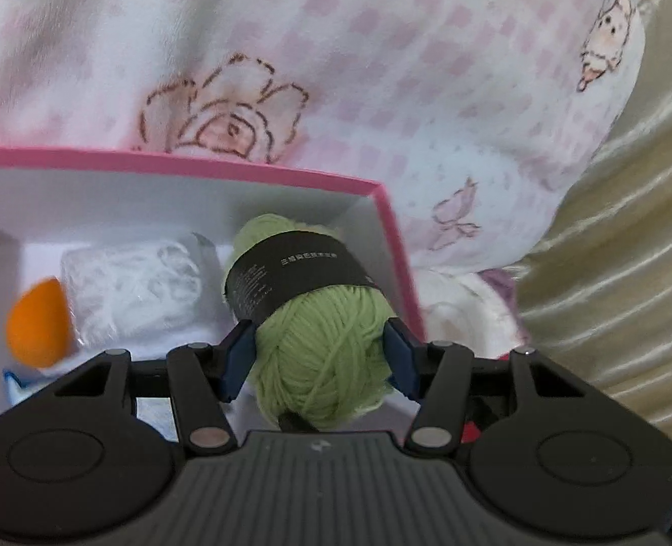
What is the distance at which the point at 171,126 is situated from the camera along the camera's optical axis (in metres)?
0.161

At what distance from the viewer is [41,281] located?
166 mm

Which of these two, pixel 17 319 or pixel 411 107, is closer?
pixel 17 319

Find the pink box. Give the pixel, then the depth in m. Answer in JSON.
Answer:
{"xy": [385, 251], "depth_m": 0.227}

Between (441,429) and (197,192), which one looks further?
(197,192)

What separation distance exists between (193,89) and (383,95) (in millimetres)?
111

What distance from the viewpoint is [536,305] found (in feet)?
2.286

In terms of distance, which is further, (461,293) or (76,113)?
(461,293)

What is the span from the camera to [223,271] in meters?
0.253

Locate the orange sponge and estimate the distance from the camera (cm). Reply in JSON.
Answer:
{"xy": [38, 323], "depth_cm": 15.2}

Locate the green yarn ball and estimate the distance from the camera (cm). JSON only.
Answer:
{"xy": [314, 333], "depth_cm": 13.1}

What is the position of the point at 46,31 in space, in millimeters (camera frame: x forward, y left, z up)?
(96, 119, 97)

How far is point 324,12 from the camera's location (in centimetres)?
14.8

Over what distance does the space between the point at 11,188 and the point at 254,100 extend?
132mm

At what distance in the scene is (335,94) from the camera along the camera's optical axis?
0.195 meters

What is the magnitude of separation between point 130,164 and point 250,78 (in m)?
0.072

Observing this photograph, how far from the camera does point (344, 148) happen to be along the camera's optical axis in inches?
9.04

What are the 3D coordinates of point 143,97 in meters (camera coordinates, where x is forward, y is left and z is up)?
(0.143, 0.087, 0.079)

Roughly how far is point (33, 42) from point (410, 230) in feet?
0.920

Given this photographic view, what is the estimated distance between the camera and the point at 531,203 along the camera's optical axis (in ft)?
1.167
